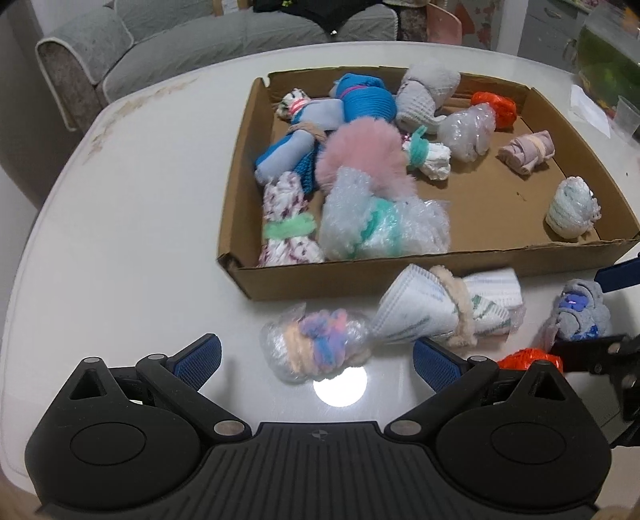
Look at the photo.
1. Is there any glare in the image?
Yes, a bright reflection on the tabletop
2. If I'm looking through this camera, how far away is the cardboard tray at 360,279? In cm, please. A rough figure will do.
15cm.
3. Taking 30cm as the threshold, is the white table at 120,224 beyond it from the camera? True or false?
false
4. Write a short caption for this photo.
A robot gripper faces a shallow cardboard box of colourful wrapped bundles, with more bundles lying beside it.
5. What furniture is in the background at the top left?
A grey sofa
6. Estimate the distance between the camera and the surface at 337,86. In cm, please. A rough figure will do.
Roughly 24cm.
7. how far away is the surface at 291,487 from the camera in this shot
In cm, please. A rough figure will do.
Its depth is about 4cm.
